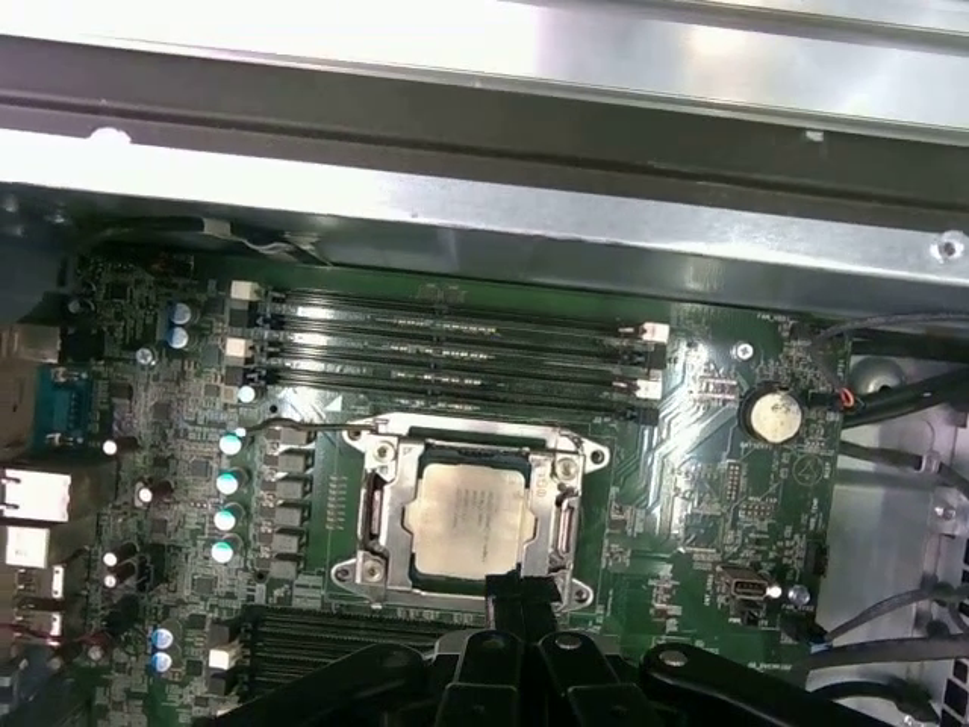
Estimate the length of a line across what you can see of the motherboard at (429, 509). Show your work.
True size ≈ 28.6 cm
Edges: (107, 487), (824, 536)
Size in the image = sqrt((824 - 107)^2 + (536 - 487)^2) = 719 px
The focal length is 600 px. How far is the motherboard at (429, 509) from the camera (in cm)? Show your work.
Depth = focal length * true size / size in the image = 600 * 28.6 / 719 = 23.9 cm
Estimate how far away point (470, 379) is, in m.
0.233
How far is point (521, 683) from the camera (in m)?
0.101
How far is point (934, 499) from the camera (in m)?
0.255
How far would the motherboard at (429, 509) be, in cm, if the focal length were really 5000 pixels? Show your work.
Depth = focal length * true size / size in the image = 5000 * 28.6 / 719 = 198.9 cm
